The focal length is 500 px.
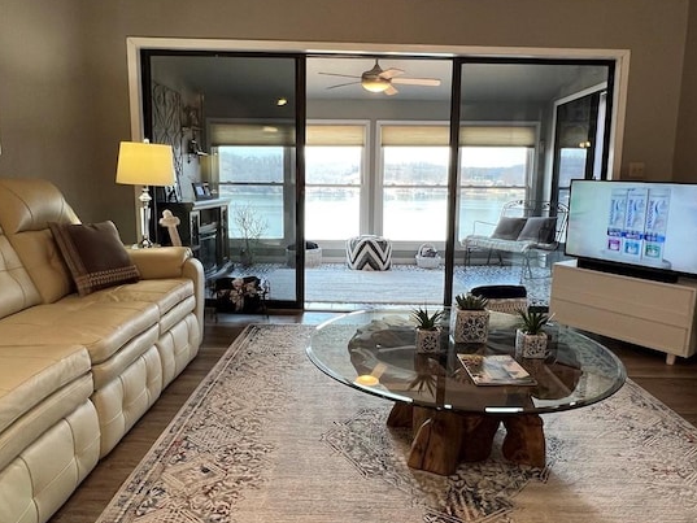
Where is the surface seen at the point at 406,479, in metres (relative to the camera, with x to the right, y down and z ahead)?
(0.23, 0.84, 1.94)

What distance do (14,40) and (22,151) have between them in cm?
67

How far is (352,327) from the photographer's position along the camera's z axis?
98.5 inches

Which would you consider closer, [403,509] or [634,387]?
[403,509]

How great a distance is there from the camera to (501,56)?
4022mm

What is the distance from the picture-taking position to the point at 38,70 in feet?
10.9

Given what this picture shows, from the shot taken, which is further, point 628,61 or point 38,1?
point 628,61

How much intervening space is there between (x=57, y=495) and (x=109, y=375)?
0.46 m

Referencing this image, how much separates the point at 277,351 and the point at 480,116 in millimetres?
2651

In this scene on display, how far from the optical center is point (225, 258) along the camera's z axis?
14.8ft

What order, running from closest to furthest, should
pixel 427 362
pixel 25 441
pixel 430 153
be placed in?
pixel 25 441
pixel 427 362
pixel 430 153

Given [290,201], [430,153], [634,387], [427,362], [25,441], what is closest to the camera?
[25,441]

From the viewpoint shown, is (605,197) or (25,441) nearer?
(25,441)

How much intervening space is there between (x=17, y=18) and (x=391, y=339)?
303cm

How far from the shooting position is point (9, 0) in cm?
301

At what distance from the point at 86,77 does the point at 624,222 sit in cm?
421

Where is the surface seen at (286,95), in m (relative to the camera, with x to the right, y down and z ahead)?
(-0.52, -1.39, 4.14)

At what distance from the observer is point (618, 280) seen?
3.44m

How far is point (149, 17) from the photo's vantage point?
3876mm

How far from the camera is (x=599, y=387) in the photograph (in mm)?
1831

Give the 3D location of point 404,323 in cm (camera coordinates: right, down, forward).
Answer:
(29, 32, 255)

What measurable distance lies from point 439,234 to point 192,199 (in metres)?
4.12

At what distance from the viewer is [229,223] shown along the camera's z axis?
4.43 metres
